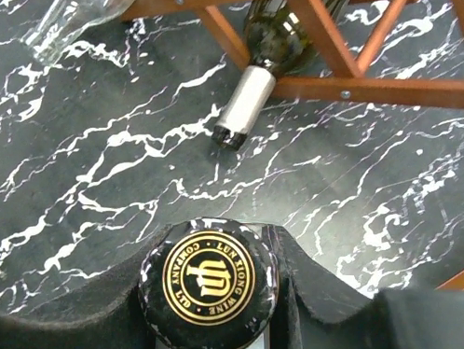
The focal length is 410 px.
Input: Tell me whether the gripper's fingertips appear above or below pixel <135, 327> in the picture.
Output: above
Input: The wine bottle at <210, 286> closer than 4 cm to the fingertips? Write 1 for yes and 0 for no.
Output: 0
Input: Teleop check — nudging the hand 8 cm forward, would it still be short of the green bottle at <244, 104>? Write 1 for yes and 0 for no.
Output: 1
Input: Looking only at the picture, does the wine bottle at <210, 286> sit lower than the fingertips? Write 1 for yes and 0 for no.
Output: 1
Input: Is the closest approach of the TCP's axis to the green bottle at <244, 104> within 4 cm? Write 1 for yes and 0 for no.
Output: 0
